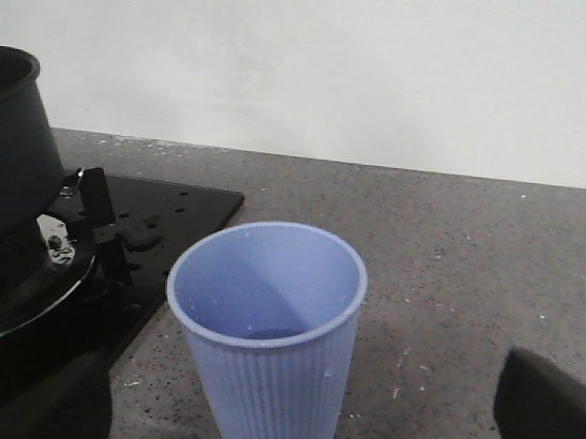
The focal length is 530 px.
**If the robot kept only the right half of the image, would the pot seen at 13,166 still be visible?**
no

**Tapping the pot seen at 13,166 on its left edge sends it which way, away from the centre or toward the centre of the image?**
toward the centre

